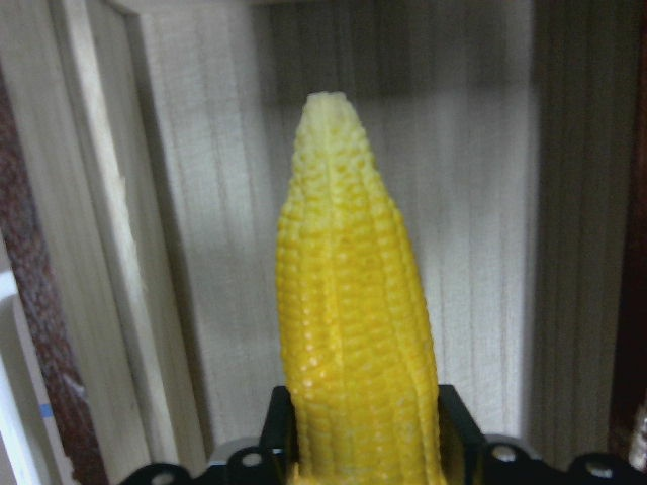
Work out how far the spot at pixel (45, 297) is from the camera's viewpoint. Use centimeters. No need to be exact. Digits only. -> 11
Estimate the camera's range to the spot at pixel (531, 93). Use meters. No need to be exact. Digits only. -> 0.18
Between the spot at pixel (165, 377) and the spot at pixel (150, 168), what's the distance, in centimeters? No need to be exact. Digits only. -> 7
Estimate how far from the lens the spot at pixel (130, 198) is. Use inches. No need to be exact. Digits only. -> 6
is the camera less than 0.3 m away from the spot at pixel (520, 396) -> Yes.
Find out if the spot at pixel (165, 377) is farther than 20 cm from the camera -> No.
